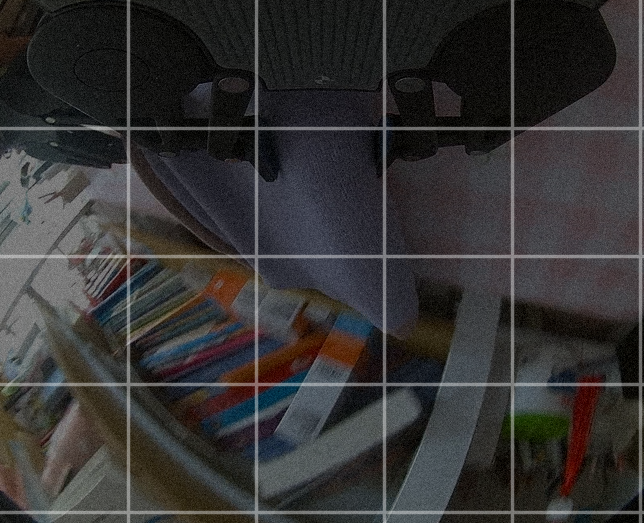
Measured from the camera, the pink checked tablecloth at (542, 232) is 17.5 centimetres away.
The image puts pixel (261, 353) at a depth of 36.3 centimetres.
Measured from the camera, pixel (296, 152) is 12.0 centimetres away.
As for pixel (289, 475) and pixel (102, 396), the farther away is pixel (102, 396).
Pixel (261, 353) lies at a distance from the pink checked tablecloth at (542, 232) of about 33.6 centimetres.
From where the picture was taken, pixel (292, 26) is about 4.4 centimetres away.
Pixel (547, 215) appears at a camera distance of 16.3 centimetres.
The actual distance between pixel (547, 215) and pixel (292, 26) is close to 20.0 centimetres.
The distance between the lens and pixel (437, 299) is 30.9 centimetres.
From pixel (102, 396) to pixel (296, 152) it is 49.6 centimetres.
